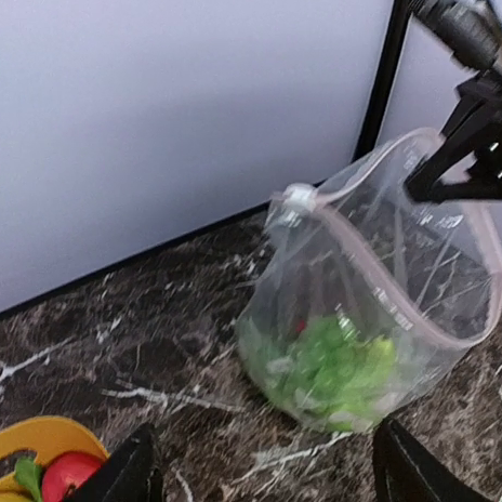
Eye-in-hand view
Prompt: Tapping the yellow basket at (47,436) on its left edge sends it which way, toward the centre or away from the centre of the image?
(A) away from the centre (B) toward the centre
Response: B

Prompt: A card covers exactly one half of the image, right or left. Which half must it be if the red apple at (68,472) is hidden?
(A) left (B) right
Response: A

